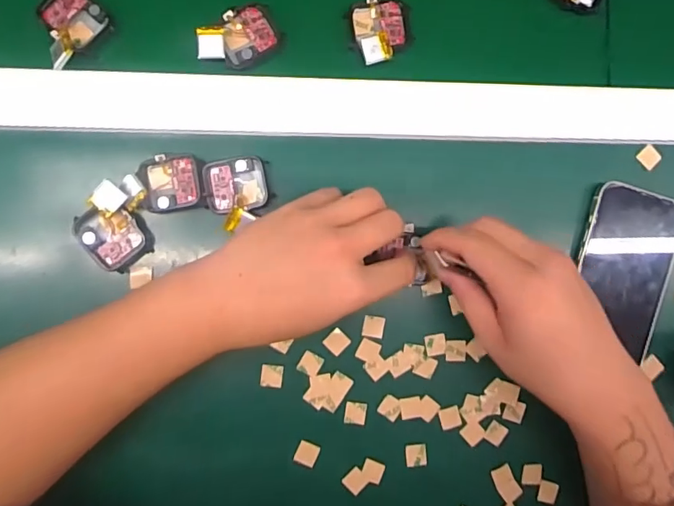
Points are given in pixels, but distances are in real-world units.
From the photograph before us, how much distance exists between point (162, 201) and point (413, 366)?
0.707ft

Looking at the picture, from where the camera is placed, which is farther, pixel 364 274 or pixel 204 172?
pixel 204 172

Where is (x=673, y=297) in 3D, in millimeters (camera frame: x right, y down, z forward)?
(264, 35, 378)

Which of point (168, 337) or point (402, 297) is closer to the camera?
point (168, 337)

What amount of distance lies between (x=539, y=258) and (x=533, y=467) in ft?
0.621

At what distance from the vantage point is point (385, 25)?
0.350 meters

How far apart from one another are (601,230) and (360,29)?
0.769 feet

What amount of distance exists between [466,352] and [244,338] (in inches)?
6.82

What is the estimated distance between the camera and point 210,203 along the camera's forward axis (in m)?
0.335

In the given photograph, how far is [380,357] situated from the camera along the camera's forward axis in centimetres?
35.7

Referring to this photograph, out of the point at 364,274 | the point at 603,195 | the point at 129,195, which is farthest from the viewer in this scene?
the point at 603,195

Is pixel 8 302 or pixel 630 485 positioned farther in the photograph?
pixel 8 302

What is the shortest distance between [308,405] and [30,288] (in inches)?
8.36

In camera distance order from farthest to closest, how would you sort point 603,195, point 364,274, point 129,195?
point 603,195 > point 129,195 > point 364,274

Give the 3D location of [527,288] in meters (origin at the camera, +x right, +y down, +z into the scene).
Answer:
(0.108, 0.020, 0.274)

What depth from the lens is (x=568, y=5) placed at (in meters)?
0.364

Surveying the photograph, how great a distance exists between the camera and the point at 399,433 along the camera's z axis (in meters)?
0.362

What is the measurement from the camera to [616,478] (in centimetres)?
29.8

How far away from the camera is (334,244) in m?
0.276

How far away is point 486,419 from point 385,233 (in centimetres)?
17.9

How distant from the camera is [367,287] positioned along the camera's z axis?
0.280m

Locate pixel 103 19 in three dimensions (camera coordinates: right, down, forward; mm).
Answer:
(-163, -163, 337)

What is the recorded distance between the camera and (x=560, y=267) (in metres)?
0.280
